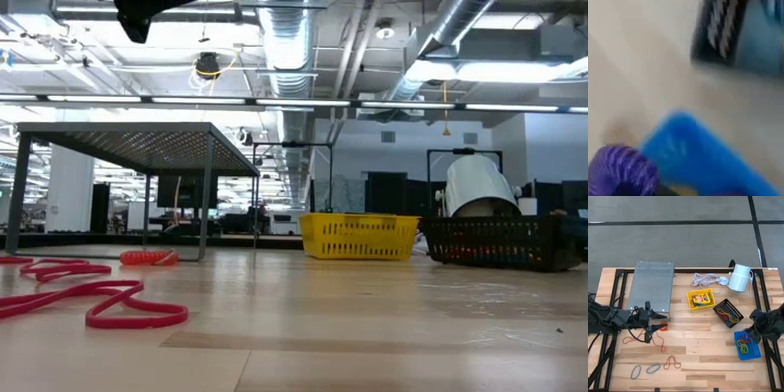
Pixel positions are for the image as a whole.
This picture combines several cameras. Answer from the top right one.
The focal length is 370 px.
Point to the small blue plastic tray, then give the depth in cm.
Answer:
[719, 189], 25.1 cm

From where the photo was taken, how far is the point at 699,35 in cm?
21.6

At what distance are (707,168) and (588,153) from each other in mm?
93

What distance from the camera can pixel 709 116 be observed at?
263mm

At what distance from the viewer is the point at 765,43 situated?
0.258 metres

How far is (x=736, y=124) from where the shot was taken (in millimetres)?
259

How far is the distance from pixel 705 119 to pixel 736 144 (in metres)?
0.027

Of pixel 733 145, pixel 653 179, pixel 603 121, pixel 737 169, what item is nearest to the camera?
pixel 653 179

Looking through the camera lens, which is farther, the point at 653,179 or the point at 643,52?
the point at 643,52

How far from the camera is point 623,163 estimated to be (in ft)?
0.335

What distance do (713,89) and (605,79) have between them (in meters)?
0.083

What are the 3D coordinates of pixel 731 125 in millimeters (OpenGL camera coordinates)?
(29, -19, -260)

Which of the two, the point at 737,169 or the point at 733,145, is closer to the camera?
the point at 737,169

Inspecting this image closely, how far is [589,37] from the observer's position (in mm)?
292

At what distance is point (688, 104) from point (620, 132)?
0.182ft

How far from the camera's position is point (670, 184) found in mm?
257

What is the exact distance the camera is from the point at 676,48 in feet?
0.906

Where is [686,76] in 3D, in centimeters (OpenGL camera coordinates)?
(-0.1, 1.5, -27.2)
